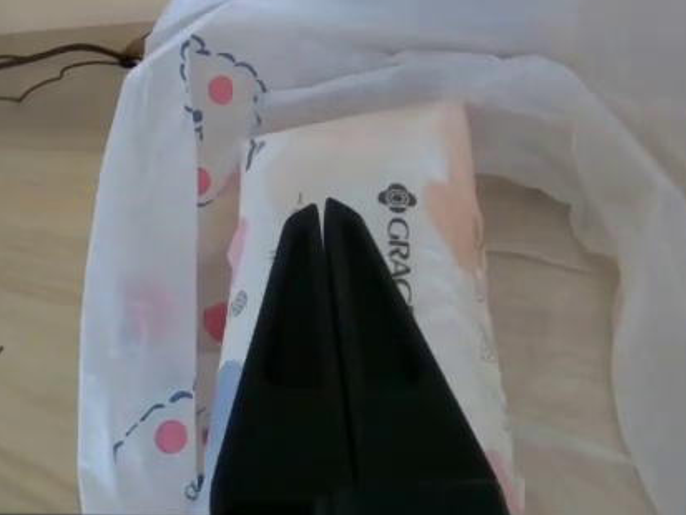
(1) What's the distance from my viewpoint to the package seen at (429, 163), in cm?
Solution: 19.0 cm
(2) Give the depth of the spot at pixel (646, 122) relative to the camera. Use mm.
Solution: 229 mm
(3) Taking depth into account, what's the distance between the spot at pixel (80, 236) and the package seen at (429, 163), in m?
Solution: 0.294 m
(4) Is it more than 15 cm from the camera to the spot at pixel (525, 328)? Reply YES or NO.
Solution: YES
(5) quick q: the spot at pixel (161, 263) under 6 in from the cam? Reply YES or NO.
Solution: NO
